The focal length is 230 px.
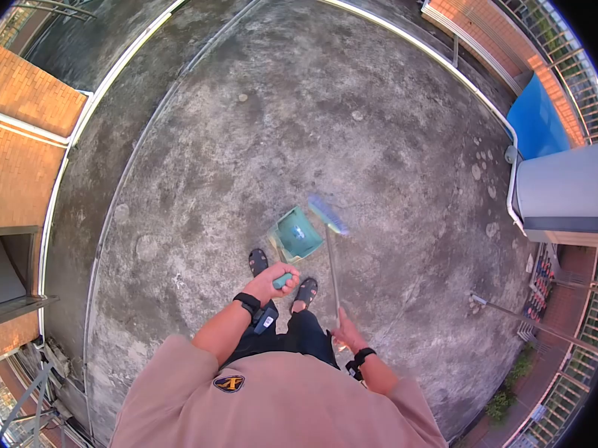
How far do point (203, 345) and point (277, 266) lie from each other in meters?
0.254

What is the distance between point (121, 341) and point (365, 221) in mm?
1857

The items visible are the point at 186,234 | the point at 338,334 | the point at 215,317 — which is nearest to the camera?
the point at 215,317

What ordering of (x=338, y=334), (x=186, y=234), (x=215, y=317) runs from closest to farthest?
1. (x=215, y=317)
2. (x=338, y=334)
3. (x=186, y=234)

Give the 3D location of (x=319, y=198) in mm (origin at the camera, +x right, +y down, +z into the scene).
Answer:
(111, -135, 1216)

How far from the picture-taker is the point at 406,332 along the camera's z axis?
4.118ft

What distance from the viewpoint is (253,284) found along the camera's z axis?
0.491 metres

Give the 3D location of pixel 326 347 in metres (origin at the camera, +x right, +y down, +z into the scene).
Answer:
(0.090, 0.370, 0.613)

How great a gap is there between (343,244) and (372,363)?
833 mm

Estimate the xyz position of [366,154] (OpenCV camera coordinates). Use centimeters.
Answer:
(39.1, -40.0, 124.4)

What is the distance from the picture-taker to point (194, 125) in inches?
46.20

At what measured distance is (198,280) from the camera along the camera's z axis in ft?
3.935

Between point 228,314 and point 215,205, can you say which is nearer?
point 228,314

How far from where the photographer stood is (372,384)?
1.272 feet

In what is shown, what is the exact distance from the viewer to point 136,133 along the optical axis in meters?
1.211

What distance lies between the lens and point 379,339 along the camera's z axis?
4.123 feet

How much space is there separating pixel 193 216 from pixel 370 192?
100.8 cm

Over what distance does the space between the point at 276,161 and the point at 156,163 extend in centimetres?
73.8

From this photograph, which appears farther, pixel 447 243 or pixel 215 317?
pixel 447 243

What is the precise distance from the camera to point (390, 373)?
1.338 feet

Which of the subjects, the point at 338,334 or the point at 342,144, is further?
the point at 342,144

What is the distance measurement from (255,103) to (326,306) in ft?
4.109

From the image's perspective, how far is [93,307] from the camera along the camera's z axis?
1.088m
